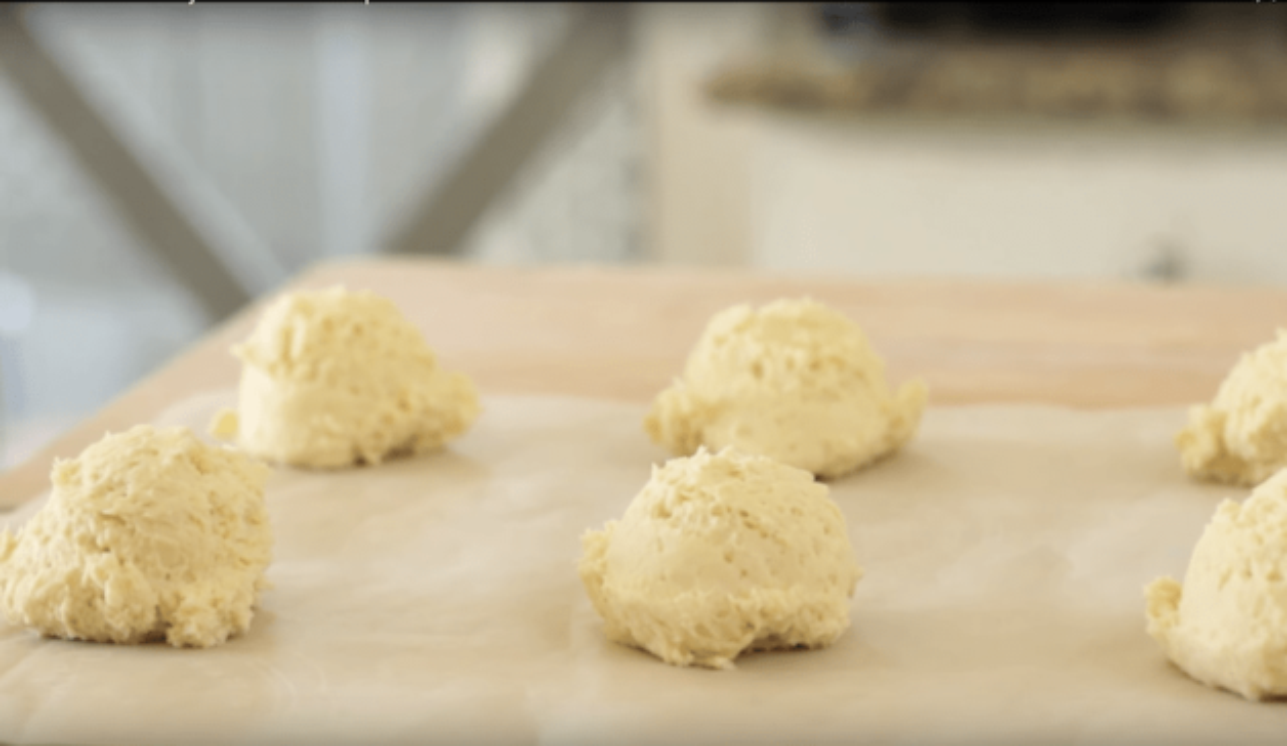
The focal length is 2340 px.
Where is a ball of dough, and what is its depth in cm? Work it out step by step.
Location: (722, 562)
Edge pixels: (580, 576), (851, 550)
Size in the image = √((851 − 580)² + (576 − 550)²) = 272 px
Actual size ≈ 5.3 cm
Distance from the camera = focal length × actual size / size in the image = 2340 × 5.3 / 272 = 45.6 cm
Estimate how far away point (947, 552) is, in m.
0.51
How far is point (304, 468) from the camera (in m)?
0.57
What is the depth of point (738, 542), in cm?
45.5
